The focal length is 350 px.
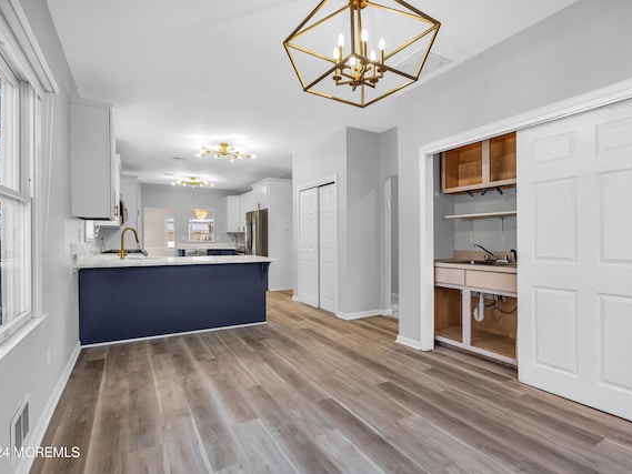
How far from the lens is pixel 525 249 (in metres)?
2.71

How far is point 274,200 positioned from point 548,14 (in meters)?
5.80

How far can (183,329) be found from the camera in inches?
168

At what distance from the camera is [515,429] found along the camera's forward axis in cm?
206

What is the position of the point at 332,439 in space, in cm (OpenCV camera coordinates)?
(10, 116, 199)

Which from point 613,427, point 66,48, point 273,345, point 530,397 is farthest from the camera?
point 273,345

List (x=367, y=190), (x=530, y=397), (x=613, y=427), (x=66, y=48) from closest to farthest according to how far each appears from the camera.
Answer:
(x=613, y=427), (x=530, y=397), (x=66, y=48), (x=367, y=190)

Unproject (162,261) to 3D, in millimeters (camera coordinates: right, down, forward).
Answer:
(-1858, 298, 4251)

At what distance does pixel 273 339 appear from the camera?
157 inches

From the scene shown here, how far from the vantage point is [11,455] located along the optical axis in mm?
1574

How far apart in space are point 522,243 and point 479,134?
997 mm

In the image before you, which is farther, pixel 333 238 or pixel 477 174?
pixel 333 238

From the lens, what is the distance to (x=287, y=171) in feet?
26.6

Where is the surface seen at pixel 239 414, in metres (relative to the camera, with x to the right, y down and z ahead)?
(-0.50, 1.17, 2.28)

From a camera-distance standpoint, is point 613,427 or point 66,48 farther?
point 66,48

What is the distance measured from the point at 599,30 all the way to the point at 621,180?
3.23 ft

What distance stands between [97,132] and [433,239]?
3556 mm

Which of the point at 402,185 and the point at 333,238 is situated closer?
the point at 402,185

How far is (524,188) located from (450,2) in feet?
4.81

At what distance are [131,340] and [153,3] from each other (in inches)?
131

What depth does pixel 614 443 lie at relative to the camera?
1888 mm

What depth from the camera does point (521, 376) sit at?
2.72 meters

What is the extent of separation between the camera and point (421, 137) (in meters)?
3.52
